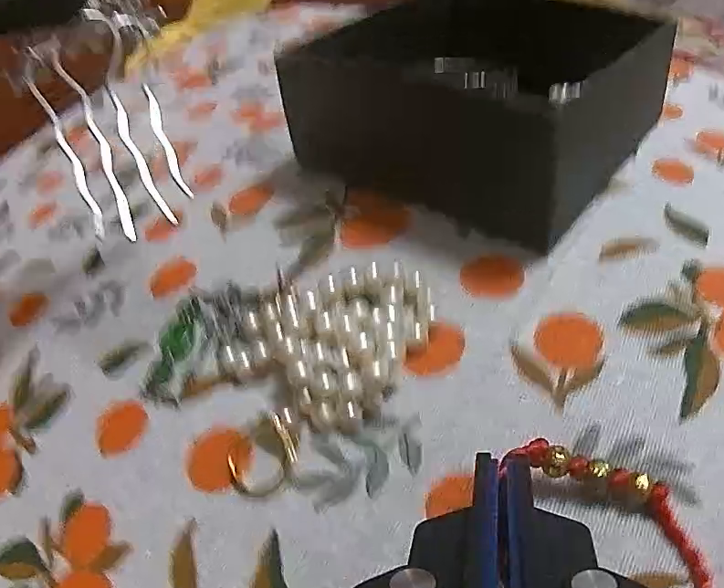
Input: Looking at this photo, what's the depth of point (150,267)?
[A] 15.7 centimeters
[B] 22.8 centimeters
[C] 47.9 centimeters
[D] 33.0 centimeters
Output: B
Input: For this photo, is point (520,216) or point (245,560) closer to the camera?
[A] point (245,560)
[B] point (520,216)
Output: A
Input: For this image, is the camera closer to point (224,5) or not, when compared with point (599,116)?
[A] No
[B] Yes
Output: A
Input: Given 8 centimeters, is point (224,470) nearer the camera than that?
[A] Yes
[B] No
Output: B
Input: Estimate the camera's range to point (447,337).
[A] 3.4 centimeters
[B] 5.8 centimeters
[C] 9.9 centimeters
[D] 17.1 centimeters
Output: D
Input: What is the direct line distance between point (224,470) and point (224,5)?
[A] 13.0 centimeters
[B] 28.5 centimeters
[C] 62.6 centimeters
[D] 137.5 centimeters
Output: C
